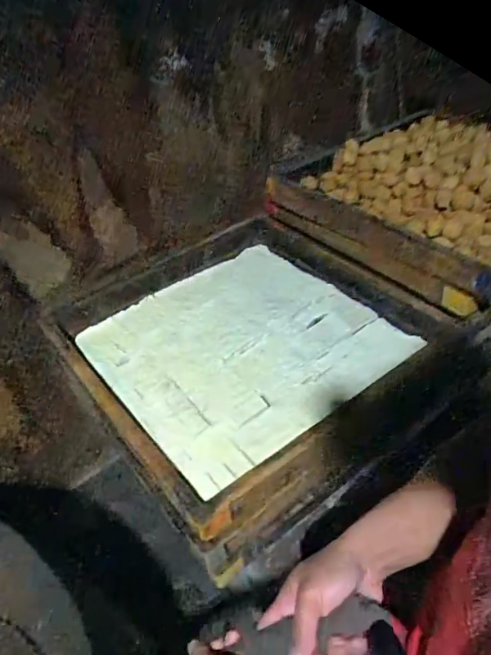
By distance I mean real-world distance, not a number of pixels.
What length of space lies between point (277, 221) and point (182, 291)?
0.291m

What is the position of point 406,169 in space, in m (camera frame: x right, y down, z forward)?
(0.360, -0.354, 1.119)

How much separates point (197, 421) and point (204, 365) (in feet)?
0.432

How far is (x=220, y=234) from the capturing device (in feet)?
4.049

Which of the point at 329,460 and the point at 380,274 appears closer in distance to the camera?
the point at 329,460

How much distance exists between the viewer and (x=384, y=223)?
1.025 metres

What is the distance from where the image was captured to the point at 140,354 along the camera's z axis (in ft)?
3.256

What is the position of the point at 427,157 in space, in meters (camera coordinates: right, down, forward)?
(0.410, -0.382, 1.125)

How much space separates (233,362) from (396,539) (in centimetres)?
51.6

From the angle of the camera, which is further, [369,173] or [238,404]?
[369,173]

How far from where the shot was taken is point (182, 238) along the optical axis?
1.201m

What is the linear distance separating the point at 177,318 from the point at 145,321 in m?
0.068

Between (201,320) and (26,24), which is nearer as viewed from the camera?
(26,24)

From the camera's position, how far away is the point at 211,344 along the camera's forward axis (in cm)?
98.9

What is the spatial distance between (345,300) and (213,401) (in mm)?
372

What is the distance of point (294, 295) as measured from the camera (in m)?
1.072

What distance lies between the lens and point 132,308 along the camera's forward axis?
1065mm

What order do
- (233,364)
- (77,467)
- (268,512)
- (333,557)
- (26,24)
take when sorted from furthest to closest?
1. (233,364)
2. (77,467)
3. (268,512)
4. (333,557)
5. (26,24)

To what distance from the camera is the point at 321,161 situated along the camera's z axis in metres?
1.276

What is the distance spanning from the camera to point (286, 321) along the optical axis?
3.350 feet

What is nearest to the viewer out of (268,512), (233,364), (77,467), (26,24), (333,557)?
(26,24)

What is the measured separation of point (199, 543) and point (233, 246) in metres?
0.721

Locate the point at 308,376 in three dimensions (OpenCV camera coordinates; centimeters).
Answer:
(11.5, 8.8, 90.4)
